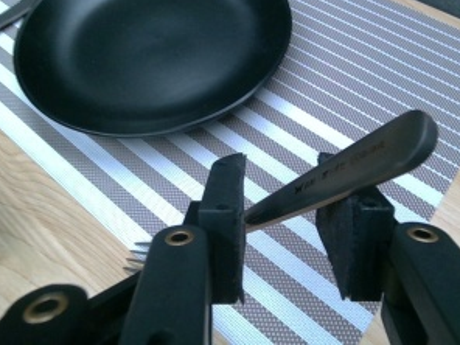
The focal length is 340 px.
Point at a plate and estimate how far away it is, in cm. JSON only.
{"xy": [151, 42], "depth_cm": 27.8}
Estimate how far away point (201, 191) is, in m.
0.223
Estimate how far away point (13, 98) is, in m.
0.265
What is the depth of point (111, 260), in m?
0.205
